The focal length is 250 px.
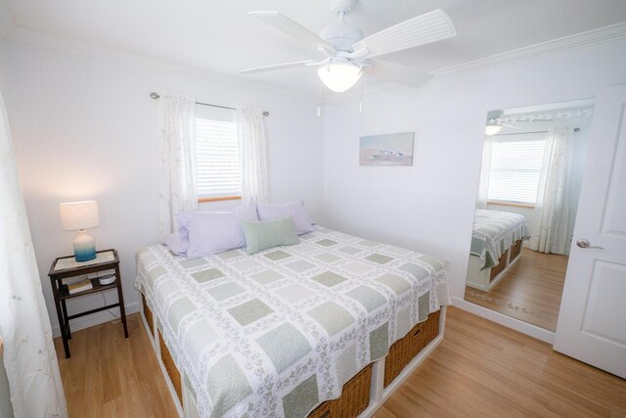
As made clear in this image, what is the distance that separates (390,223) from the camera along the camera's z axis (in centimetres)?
322

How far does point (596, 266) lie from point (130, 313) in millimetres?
3998

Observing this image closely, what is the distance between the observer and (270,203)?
11.2 ft

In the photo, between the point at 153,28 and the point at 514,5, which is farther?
the point at 153,28

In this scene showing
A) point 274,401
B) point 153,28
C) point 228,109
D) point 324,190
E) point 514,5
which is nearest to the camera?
point 274,401

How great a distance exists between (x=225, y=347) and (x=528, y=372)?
219cm

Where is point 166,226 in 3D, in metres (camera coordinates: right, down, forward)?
(-1.49, 0.18, 2.60)

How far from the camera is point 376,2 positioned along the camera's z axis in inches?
58.8

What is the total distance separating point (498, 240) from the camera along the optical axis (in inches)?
99.0

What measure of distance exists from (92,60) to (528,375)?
13.8 ft

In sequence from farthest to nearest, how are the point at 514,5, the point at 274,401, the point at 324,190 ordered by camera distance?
1. the point at 324,190
2. the point at 514,5
3. the point at 274,401

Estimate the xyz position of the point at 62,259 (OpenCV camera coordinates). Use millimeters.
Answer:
(-2071, 420, 2100)

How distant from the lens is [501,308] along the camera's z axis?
248 centimetres

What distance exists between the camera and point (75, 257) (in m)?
2.05

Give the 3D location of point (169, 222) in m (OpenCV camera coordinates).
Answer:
(-1.47, 0.14, 2.61)

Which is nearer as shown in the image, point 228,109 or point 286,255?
point 286,255

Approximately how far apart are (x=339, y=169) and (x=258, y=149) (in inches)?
49.3

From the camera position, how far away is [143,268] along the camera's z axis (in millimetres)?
2053

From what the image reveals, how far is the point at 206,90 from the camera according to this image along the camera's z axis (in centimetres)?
273

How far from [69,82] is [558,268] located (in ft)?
14.4

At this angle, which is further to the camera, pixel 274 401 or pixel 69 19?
pixel 69 19

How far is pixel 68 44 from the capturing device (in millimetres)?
2020

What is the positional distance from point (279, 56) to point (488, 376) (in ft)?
9.99
